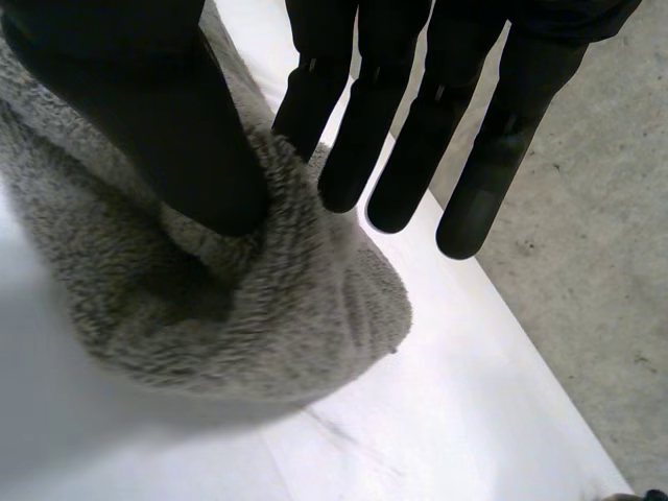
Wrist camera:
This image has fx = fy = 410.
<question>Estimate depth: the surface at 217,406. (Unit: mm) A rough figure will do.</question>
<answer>165 mm.</answer>
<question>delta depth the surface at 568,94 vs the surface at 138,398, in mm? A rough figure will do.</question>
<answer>411 mm.</answer>
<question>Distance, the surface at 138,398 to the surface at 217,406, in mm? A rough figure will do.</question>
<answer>32 mm.</answer>
